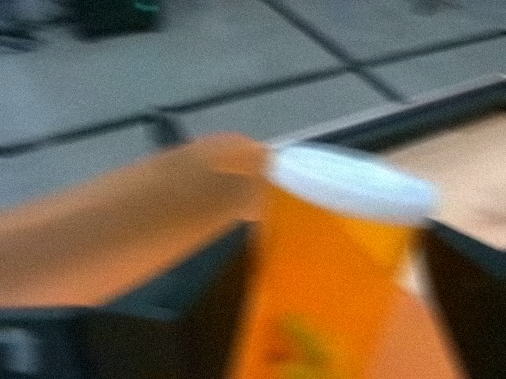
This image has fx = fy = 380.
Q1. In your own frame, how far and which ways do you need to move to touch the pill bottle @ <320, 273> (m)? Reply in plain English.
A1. 0.006 meters left, 0.004 meters down and 0.011 meters back, relative to the hand.

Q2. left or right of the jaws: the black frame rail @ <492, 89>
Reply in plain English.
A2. Right, as far as I can tell.

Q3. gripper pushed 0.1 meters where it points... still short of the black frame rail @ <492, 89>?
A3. yep

